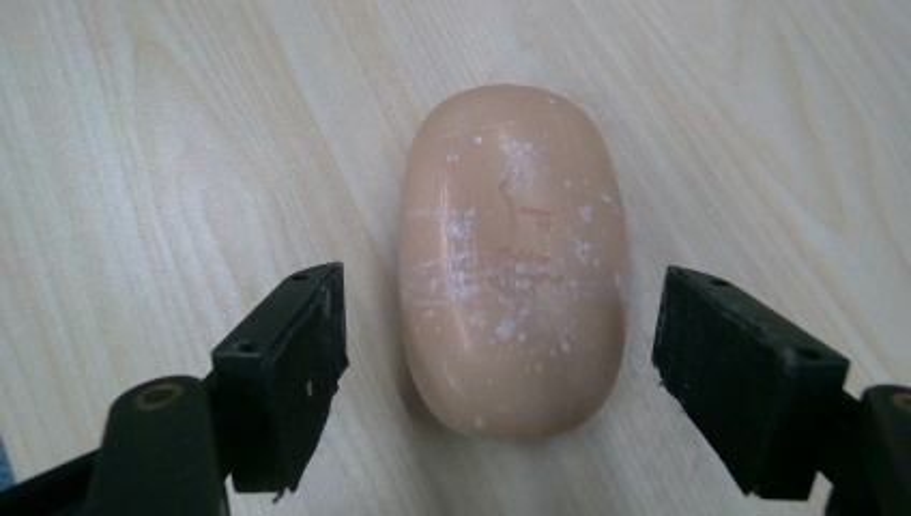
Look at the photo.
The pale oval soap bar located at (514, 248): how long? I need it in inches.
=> 3.5 in
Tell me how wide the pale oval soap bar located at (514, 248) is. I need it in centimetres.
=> 5.5 cm
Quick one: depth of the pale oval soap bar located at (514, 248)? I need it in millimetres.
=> 110 mm
